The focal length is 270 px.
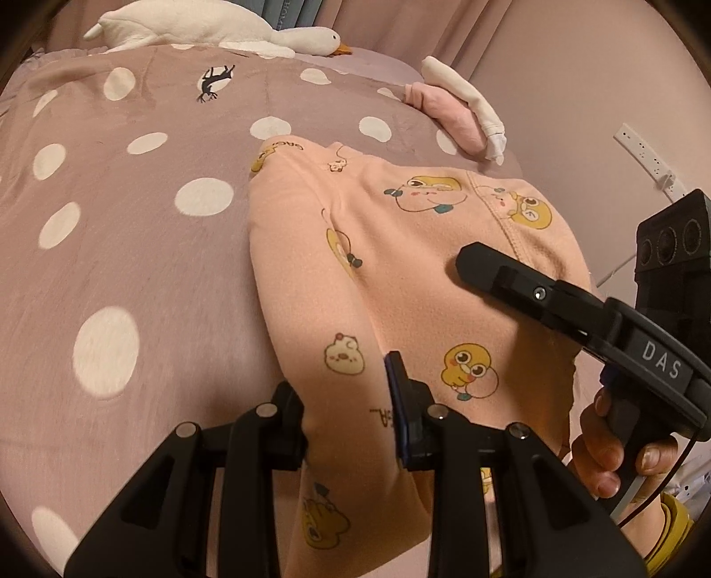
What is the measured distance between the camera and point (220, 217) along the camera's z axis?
0.23 meters

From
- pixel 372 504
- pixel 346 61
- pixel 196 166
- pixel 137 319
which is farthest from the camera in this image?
pixel 346 61

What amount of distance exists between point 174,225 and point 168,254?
36 millimetres

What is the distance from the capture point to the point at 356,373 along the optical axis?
79mm

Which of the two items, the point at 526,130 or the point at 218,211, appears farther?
the point at 526,130

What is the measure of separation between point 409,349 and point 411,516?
66 mm

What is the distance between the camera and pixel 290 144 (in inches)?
5.83

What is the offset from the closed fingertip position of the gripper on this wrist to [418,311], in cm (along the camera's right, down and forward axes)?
(2.5, -2.7, -2.3)

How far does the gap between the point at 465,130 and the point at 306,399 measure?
60.0 cm

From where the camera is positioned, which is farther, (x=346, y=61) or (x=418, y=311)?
(x=346, y=61)

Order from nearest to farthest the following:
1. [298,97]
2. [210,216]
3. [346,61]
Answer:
[210,216]
[298,97]
[346,61]

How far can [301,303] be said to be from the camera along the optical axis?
0.09m

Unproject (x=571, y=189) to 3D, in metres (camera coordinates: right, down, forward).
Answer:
(0.801, -0.382, 0.728)

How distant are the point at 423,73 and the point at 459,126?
6.29 inches

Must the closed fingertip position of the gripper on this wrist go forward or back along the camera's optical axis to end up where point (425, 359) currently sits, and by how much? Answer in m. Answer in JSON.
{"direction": "back", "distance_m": 0.026}

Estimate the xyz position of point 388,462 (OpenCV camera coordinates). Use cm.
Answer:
(0.9, 5.0, 6.9)

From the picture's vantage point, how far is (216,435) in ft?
0.22

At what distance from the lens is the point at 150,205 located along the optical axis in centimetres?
20.3

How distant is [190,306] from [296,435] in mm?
145

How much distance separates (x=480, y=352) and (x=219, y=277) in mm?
182

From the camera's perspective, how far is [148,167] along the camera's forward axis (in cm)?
23.0

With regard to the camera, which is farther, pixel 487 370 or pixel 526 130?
pixel 526 130

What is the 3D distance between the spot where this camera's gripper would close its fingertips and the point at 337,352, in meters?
0.05

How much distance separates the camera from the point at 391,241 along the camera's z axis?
0.12 meters

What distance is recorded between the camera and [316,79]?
396 mm

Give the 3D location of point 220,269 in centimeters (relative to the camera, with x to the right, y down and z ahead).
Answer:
(-10.6, -1.8, 19.5)

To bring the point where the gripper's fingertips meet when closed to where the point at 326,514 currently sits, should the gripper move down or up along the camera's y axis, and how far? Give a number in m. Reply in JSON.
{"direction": "down", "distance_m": 0.037}
